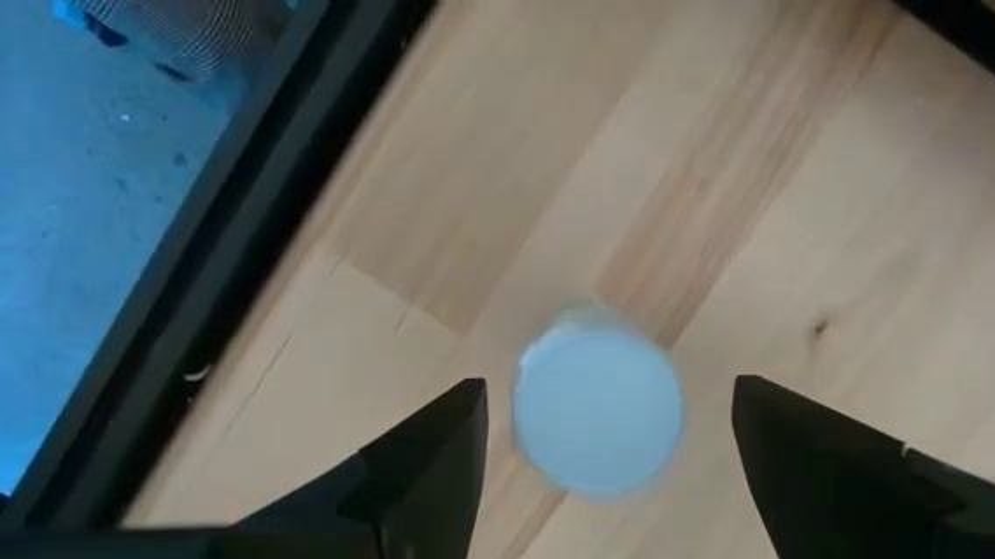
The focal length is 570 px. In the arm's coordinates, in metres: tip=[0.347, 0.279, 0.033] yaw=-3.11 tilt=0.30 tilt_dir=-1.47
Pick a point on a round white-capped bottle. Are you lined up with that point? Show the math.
Round white-capped bottle: pixel (598, 402)
Spot straight below the gripper: (615, 403)
Error right in the image ≈ -0.004 m
Error up in the image ≈ 0.006 m
Image right, in the arm's axes = (cos(yaw), sin(yaw)) = (cos(-3.11), sin(-3.11)) = (-1.000, -0.032)
Image up, in the arm's axes = (-sin(yaw), cos(yaw)) = (0.032, -1.000)
Move = error right × image right + error up × image up = -0.004 × (-1.000, -0.032) + 0.006 × (0.032, -1.000) = (0.004, -0.006) m
Target = tip + move = (0.347, 0.279) + (0.004, -0.006) = (0.351, 0.273) m
Distance to move = √(0.004² + (-0.006)²) = 0.007 m
Lined up (within 0.02 m)? 0.007 < 0.02, so yes
